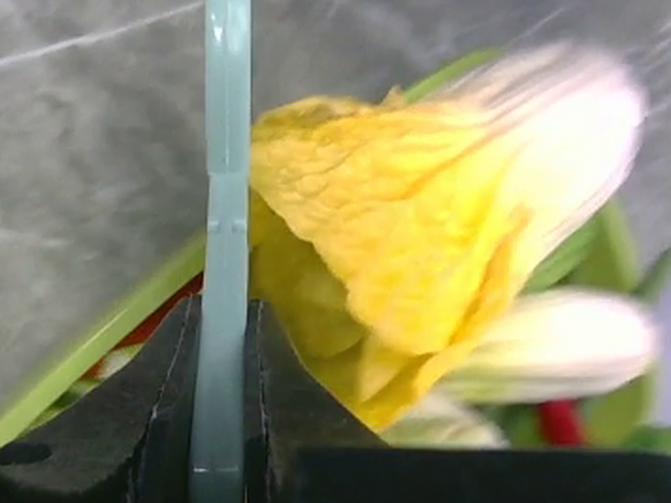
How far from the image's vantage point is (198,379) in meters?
0.108

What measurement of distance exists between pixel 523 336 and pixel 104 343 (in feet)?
0.664

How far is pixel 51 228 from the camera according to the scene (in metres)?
0.317

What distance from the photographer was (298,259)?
0.258 m

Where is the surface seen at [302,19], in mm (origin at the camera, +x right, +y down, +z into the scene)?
(-17, -119, 376)

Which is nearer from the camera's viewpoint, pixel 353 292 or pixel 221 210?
pixel 221 210

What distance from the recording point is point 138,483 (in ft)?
0.209

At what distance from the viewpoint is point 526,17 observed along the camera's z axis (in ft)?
1.540

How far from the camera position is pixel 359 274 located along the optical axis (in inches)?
8.14

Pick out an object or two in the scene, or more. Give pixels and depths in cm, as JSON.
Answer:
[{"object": "yellow leafy vegetable", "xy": [426, 211], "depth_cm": 22.9}]

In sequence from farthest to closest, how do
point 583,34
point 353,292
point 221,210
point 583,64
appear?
1. point 583,34
2. point 583,64
3. point 353,292
4. point 221,210

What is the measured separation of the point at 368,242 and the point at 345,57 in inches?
8.26

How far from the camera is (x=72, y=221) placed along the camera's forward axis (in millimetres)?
322

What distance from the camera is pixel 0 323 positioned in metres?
0.310

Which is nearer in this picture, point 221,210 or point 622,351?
point 221,210

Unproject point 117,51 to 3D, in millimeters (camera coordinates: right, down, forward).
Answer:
(-98, -90, 323)

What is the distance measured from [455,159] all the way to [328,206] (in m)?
0.054

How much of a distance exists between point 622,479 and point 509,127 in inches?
9.42
